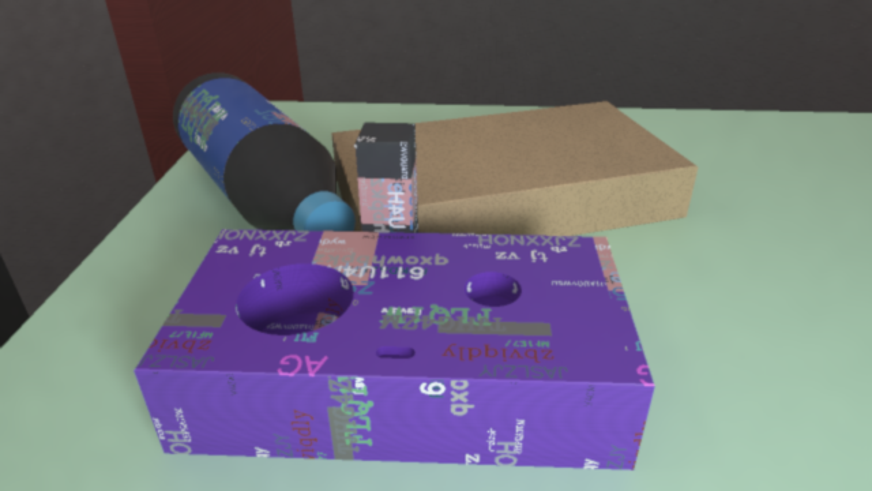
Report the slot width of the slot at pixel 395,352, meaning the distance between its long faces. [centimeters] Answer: 0.6 centimetres.
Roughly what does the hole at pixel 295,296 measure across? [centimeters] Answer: 4.8 centimetres.
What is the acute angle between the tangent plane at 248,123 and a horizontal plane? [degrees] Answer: 14 deg.
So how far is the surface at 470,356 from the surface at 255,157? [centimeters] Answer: 18.7 centimetres.
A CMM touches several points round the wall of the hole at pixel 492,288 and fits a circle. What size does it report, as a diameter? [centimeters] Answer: 2.4 centimetres.
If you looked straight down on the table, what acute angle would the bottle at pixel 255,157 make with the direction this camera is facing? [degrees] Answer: 33 deg.
